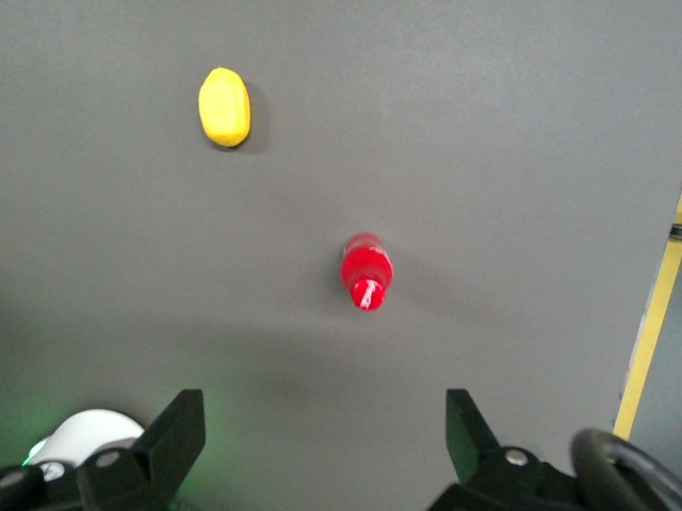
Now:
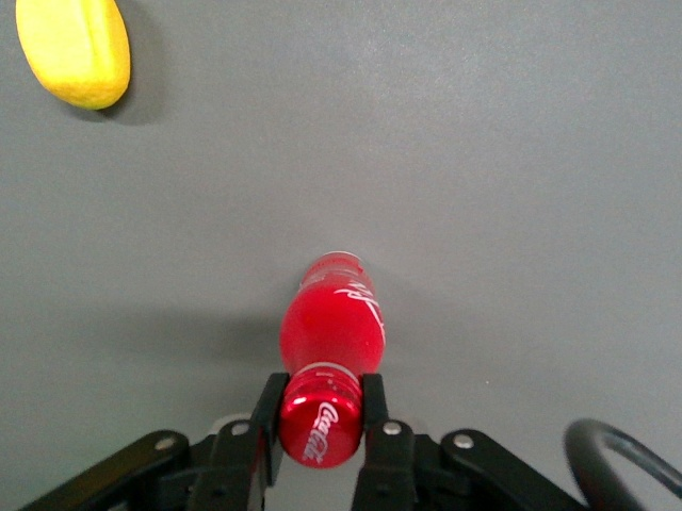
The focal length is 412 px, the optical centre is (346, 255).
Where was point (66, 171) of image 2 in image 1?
[209, 181]
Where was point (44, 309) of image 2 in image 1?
[192, 262]
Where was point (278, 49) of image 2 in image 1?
[334, 110]
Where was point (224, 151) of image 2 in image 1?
[301, 169]
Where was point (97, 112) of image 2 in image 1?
[231, 148]
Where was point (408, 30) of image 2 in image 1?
[410, 98]
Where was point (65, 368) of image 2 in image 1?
[202, 299]
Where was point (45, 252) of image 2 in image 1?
[194, 229]
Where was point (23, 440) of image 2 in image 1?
[176, 342]
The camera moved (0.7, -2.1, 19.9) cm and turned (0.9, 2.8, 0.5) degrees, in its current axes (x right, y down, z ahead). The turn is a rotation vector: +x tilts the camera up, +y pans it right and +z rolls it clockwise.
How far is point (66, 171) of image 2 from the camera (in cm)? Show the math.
In image 1: (209, 181)
Lens distortion: small
With the camera's turn undone = (209, 181) rotated by (-0.9, -2.8, -0.5) degrees = (186, 188)
Disparity in x = 186 - 66 = 120 px
Pixels from centre = 186 - 346 = -160 px
Depth = (focal length × move right - pixels from centre × move ahead) / disparity = (412 × 0.7 - (-160) × 19.9) / 120 = (288.4 - (-3184)) / 120 = 3472.4 / 120 = 28.9 cm
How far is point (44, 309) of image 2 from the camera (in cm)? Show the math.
In image 1: (192, 262)
Lens distortion: small
With the camera's turn undone = (192, 262) rotated by (-0.9, -2.8, -0.5) degrees = (169, 270)
Disparity in x = 169 - 44 = 125 px
Pixels from centre = 169 - 346 = -177 px
Depth = (focal length × move right - pixels from centre × move ahead) / disparity = (412 × 0.7 - (-177) × 19.9) / 125 = (288.4 - (-3522.3)) / 125 = 3810.7 / 125 = 30.5 cm
